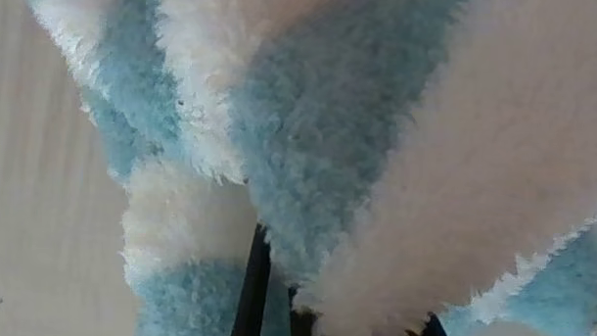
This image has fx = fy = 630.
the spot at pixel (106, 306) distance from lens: 28.8 cm
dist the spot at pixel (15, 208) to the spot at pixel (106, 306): 6.4 cm
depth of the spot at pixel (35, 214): 29.2 cm
